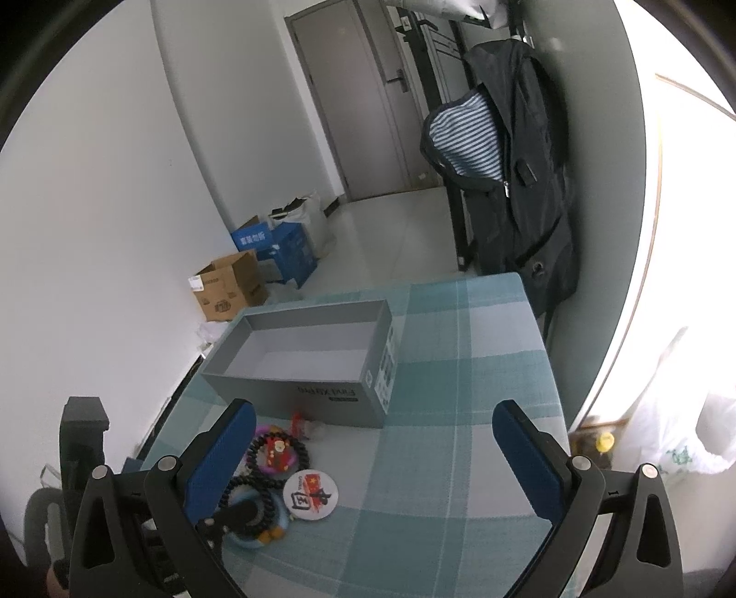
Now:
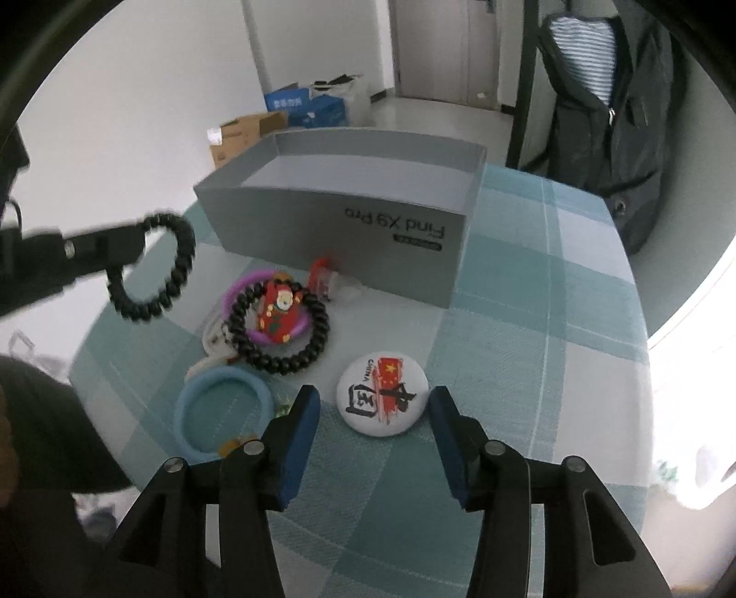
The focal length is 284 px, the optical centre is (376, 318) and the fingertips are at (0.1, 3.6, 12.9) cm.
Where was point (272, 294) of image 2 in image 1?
[271, 443]
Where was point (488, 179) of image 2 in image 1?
[412, 304]
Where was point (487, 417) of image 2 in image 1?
[413, 495]
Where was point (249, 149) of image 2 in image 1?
[230, 332]
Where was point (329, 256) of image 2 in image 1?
[301, 411]
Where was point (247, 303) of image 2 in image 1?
[256, 450]
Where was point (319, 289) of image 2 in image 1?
[299, 433]
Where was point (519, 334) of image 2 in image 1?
[434, 432]
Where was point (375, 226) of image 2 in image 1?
[317, 394]
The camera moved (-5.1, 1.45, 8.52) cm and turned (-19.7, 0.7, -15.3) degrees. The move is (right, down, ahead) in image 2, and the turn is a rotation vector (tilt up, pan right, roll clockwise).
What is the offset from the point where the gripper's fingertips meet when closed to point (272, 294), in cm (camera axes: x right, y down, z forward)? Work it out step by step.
Same point in image 1: (271, 443)
Lens distortion: too large to triangulate
Estimated depth ≈ 13.2 cm
Right of the camera ≈ -5.1 cm
Down from the camera ≈ -1.2 cm
Offset = (right, down, depth) − fingertips = (-5.1, -1.2, 13.2) − (0.1, 3.6, 12.9) = (-5.2, -4.8, 0.3) cm
Would the fingertips close on that exact spot? no
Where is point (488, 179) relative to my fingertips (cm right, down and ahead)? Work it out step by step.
Same point in image 1: (412, 304)
Lens distortion: too large to triangulate
Estimated depth ≈ 23.6 cm
Right of the camera ≈ 10.9 cm
Down from the camera ≈ -13.5 cm
Offset = (right, down, depth) − fingertips = (10.9, -13.5, 23.6) − (0.1, 3.6, 12.9) = (10.8, -17.1, 10.7) cm
Would the fingertips close on that exact spot? no
